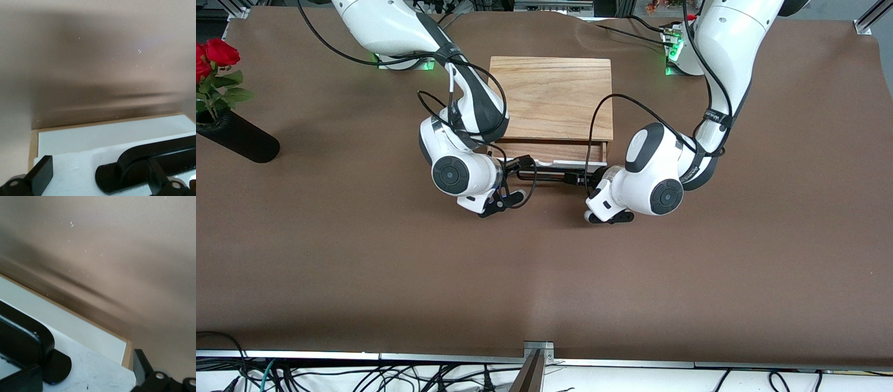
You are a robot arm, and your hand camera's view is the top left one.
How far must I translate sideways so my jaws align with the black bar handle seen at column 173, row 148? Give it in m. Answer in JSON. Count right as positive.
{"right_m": 0.077}
